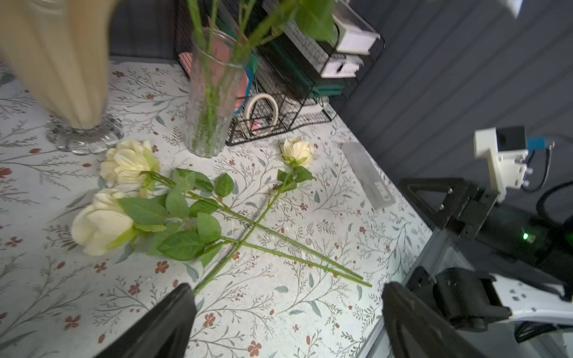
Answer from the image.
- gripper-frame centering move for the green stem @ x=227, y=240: Left: 0.096 m / down: 0.148 m
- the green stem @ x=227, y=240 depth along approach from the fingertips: 0.192 m
